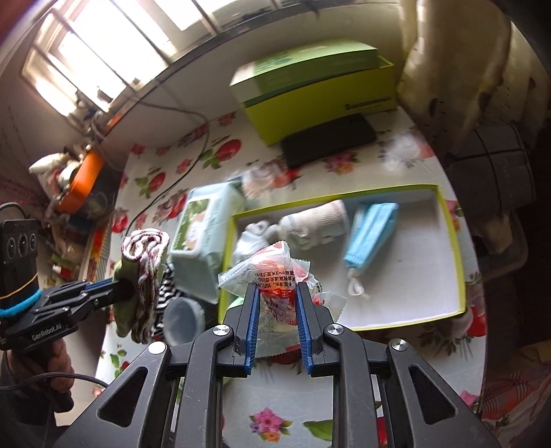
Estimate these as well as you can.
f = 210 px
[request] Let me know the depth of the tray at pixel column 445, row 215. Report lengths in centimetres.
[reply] ~18.5cm
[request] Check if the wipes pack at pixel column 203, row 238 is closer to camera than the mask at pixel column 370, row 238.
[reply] no
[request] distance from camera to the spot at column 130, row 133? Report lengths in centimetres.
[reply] ~49.6cm
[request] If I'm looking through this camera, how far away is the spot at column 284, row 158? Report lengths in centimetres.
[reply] ~34.7cm
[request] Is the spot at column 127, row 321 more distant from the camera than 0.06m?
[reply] yes
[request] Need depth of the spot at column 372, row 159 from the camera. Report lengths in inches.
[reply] ~11.2in
